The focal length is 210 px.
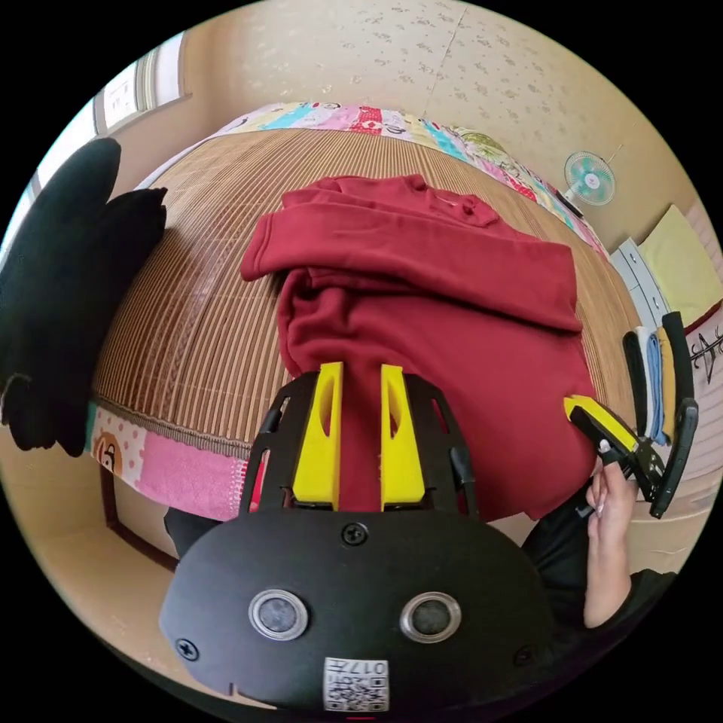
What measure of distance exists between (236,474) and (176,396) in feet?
0.344

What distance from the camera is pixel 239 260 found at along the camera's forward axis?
0.752 feet

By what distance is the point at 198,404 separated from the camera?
172 mm

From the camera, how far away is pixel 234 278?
220 mm

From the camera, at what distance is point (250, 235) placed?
24.5cm

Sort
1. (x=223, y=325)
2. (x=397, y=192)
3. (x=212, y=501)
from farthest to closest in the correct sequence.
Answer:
1. (x=397, y=192)
2. (x=223, y=325)
3. (x=212, y=501)

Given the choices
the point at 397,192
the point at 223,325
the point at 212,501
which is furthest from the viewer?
the point at 397,192

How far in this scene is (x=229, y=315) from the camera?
0.675 feet

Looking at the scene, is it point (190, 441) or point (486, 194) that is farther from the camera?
point (486, 194)

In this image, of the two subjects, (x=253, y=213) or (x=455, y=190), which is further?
(x=455, y=190)

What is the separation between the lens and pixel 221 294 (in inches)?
8.31

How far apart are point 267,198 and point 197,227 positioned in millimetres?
130

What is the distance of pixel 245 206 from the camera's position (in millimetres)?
264

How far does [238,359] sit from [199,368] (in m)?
0.047

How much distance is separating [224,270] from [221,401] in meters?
0.169

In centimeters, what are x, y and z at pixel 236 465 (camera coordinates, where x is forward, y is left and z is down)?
(16.2, 11.6, 8.8)

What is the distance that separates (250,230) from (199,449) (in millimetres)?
297

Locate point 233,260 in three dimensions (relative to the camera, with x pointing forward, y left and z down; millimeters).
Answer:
(228, 172, -142)

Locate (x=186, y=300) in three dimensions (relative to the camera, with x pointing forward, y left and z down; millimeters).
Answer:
(202, 222, -85)

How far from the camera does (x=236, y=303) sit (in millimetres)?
211

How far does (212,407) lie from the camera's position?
175 millimetres

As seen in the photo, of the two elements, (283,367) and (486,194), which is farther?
(486,194)

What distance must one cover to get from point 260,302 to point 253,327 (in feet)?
0.104
